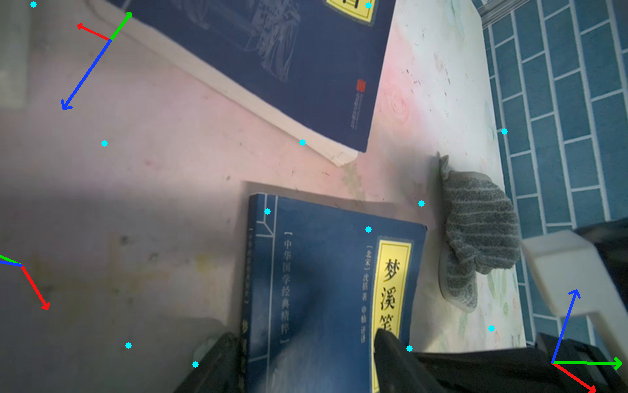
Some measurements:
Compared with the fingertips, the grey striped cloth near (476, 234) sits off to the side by 0.172 metres right.
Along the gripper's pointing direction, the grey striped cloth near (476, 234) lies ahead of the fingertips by 0.127 metres.
